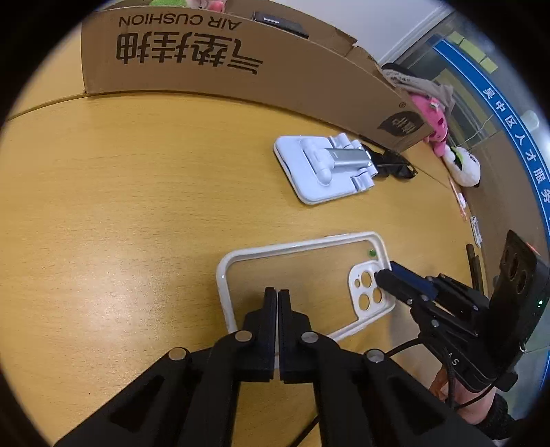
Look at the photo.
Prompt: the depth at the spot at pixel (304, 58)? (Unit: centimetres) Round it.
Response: approx. 13 cm

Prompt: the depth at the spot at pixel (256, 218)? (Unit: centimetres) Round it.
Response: approx. 15 cm

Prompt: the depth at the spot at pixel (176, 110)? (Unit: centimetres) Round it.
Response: approx. 15 cm

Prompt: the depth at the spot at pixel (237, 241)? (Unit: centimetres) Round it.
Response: approx. 14 cm

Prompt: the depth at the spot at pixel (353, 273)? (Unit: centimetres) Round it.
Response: approx. 17 cm

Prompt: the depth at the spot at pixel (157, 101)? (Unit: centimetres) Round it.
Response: approx. 14 cm

